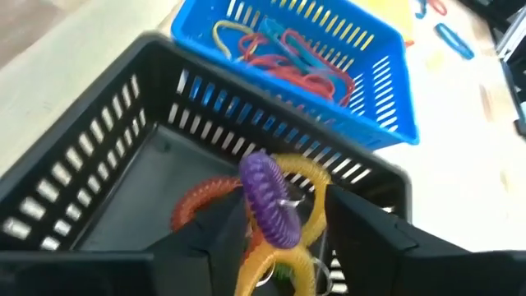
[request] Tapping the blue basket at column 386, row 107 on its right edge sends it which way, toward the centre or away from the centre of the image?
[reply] Toward the centre
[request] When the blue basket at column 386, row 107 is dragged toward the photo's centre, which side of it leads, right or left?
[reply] Left
